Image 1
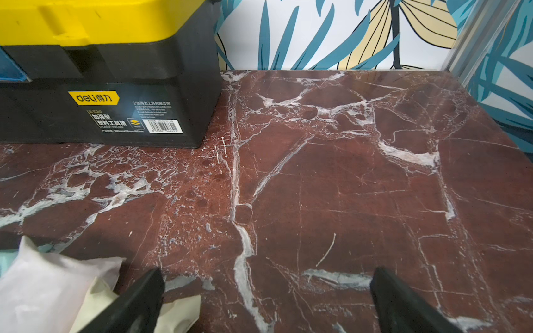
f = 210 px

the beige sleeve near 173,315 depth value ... 13.5 centimetres
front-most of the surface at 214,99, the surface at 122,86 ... the surface at 122,86
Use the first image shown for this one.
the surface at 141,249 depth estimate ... 20.0 centimetres
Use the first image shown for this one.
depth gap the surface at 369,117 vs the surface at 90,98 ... 7.5 centimetres
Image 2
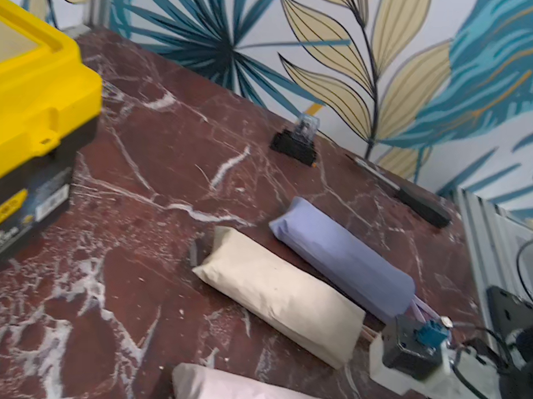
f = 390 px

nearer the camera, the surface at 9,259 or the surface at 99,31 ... the surface at 9,259
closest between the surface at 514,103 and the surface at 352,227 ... the surface at 352,227
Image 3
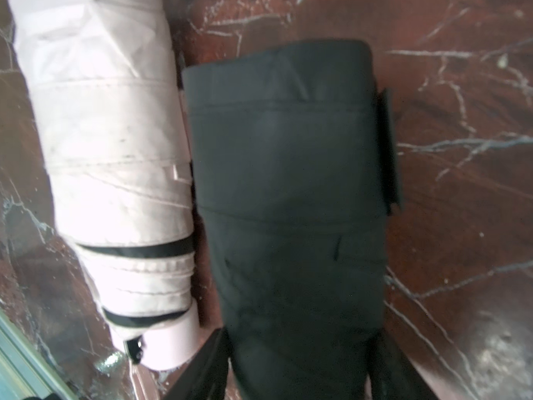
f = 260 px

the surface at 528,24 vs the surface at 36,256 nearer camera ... the surface at 528,24
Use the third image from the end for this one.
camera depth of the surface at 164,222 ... 21.5 centimetres
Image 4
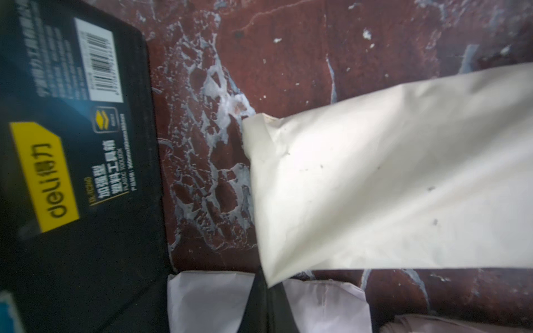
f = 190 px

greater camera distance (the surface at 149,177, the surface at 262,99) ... the surface at 149,177
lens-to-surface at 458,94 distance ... 8.8 centimetres
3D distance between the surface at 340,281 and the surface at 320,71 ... 13.4 centimetres
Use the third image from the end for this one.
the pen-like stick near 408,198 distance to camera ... 67.6 centimetres
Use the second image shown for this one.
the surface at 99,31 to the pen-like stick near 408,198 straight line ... 59.2 centimetres
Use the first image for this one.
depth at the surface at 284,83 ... 36.2 centimetres
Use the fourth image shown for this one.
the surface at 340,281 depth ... 13.5 centimetres
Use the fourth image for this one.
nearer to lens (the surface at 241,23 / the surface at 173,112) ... the surface at 241,23
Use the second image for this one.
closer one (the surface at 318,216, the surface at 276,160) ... the surface at 318,216
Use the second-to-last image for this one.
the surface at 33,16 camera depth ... 9.8 centimetres
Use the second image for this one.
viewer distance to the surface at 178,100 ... 61.7 centimetres
